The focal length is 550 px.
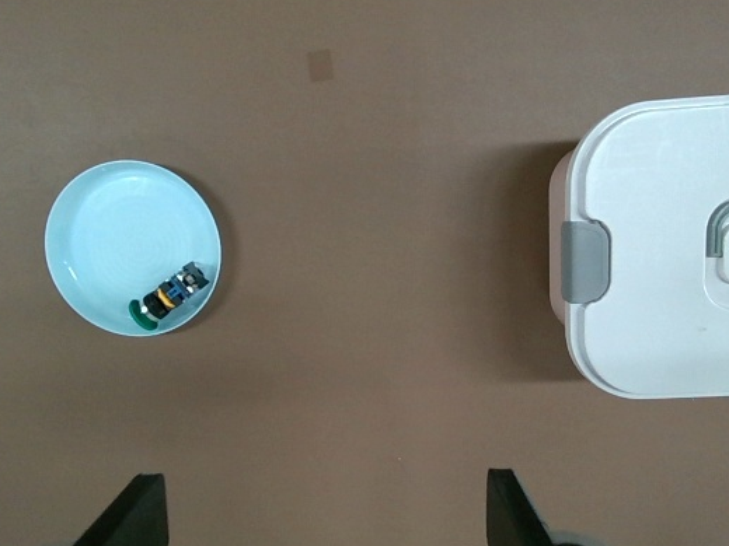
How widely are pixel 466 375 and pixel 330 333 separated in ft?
0.512

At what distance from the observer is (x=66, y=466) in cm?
62.2

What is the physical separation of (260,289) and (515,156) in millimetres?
302

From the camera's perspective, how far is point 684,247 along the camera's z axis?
41.6cm

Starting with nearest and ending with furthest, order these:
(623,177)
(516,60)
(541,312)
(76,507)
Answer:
(623,177), (516,60), (541,312), (76,507)

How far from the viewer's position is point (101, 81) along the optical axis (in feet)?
1.820

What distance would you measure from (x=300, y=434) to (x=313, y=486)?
6.5 cm

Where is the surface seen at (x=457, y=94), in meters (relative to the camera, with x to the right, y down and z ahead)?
(0.094, -0.181, 0.550)

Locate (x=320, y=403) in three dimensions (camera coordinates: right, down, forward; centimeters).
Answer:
(-4.9, 14.6, 60.4)

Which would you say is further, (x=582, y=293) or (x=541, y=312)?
(x=541, y=312)

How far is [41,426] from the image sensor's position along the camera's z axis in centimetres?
61.4

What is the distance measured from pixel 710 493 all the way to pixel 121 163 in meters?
0.740

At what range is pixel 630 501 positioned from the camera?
0.616 metres

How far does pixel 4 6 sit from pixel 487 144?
1.664ft

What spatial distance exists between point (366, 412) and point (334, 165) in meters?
0.272

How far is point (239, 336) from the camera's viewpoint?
1.948 feet

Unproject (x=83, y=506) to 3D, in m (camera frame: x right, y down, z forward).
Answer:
(-0.329, 0.274, 0.629)

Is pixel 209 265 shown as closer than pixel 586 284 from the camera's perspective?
No

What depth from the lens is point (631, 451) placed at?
60.6 cm

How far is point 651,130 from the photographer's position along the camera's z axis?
1.324 ft

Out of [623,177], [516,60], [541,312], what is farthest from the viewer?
[541,312]

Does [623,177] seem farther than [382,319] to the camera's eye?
No

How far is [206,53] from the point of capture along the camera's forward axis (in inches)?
21.59
